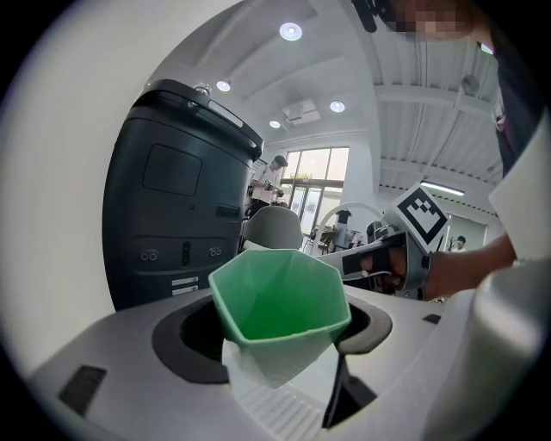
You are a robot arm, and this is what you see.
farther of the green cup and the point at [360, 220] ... the point at [360, 220]
